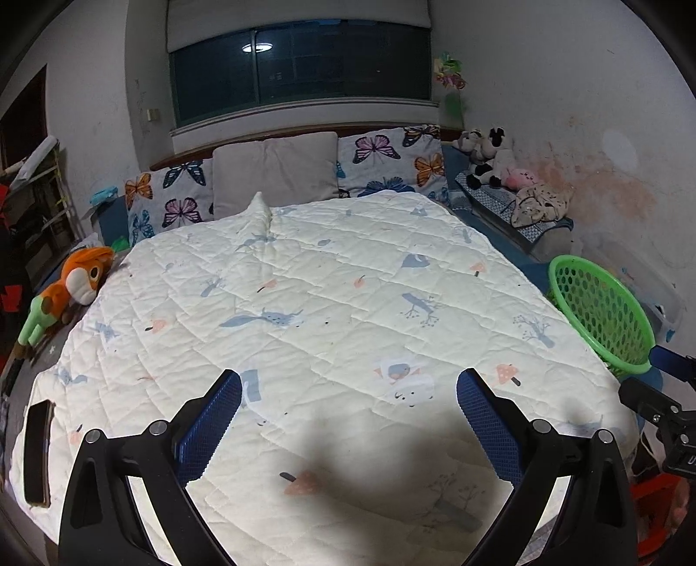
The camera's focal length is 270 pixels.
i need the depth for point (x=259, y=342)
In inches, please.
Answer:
11 inches
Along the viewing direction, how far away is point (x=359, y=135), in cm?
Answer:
106 centimetres
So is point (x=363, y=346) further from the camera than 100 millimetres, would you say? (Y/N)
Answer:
Y
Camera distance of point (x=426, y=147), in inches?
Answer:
43 inches
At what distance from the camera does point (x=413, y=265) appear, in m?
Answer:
0.37 metres
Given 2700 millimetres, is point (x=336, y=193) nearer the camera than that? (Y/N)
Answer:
Y
